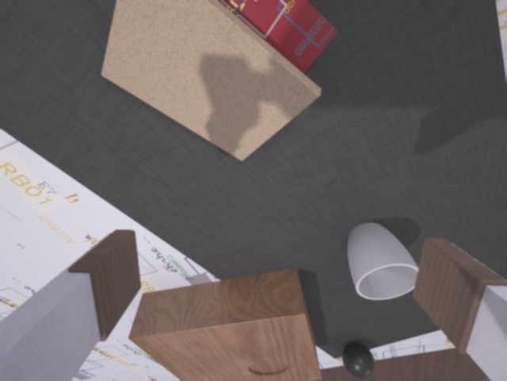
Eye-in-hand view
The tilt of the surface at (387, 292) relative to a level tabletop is 89°.
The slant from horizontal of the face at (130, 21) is 21°.
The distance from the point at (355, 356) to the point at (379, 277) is 7.7 in.
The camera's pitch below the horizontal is 51°.
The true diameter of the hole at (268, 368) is 1.8 in.
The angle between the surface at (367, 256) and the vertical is 3°.
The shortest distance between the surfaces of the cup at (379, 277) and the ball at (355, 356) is 7.6 in.
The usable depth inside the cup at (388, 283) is 1.7 in.
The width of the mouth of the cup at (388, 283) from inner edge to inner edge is 1.8 in.
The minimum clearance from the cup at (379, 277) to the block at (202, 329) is 2.0 in.
